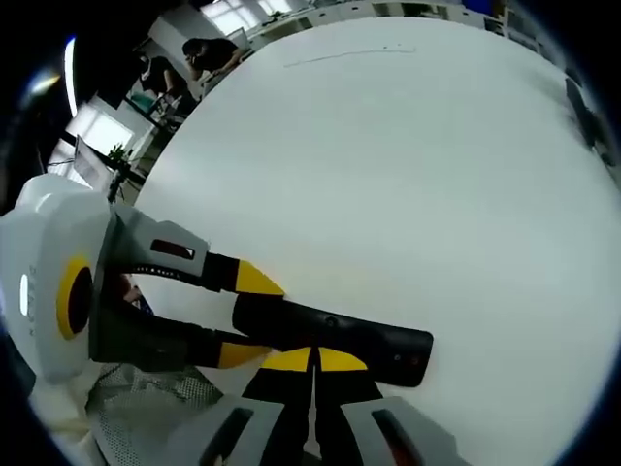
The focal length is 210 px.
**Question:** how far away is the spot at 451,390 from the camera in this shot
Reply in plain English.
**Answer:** Estimated at 8.8 cm.

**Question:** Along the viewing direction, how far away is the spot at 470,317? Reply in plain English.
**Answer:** Its depth is about 10.0 cm.

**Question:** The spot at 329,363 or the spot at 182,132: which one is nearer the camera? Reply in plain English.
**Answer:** The spot at 329,363 is closer to the camera.

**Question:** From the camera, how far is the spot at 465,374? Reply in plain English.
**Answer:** Looks like 8.8 cm.

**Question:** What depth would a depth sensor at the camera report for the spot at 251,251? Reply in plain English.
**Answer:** 18.8 cm.

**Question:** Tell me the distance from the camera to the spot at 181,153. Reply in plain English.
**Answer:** The depth is 38.9 cm.

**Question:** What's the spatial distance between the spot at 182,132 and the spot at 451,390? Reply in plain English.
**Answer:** Best guess: 78.7 cm.

